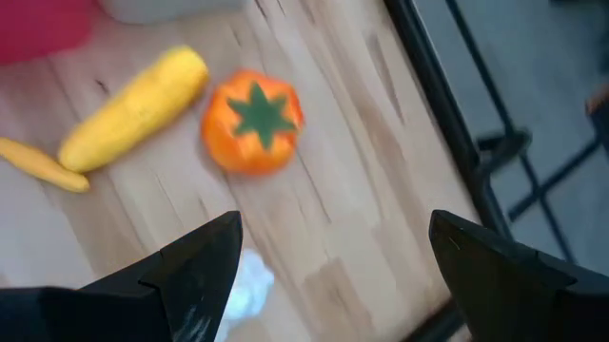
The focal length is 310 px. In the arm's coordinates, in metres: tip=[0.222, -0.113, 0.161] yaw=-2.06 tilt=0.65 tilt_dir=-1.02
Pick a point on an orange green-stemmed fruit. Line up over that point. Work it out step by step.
Orange green-stemmed fruit: at (252, 123)
Going straight down, the gripper lands at: (250, 229)
Gap right in the image ~ -0.013 m
Gap up in the image ~ 0.071 m
Image right, in the arm's axes = (cos(yaw), sin(yaw)) = (cos(-2.06), sin(-2.06)) = (-0.470, -0.883)
Image up, in the arm's axes = (-sin(yaw), cos(yaw)) = (0.883, -0.470)
Move = gap right * image right + gap up * image up = -0.013 * (-0.470, -0.883) + 0.071 * (0.883, -0.470) = (0.069, -0.022) m
Target = tip + move = (0.222, -0.113) + (0.069, -0.022) = (0.291, -0.135) m
Distance to move = sqrt(0.069**2 + (-0.022)**2) = 0.072 m
Lined up before moving (within 0.02 m)? 0.072 >= 0.02, so no
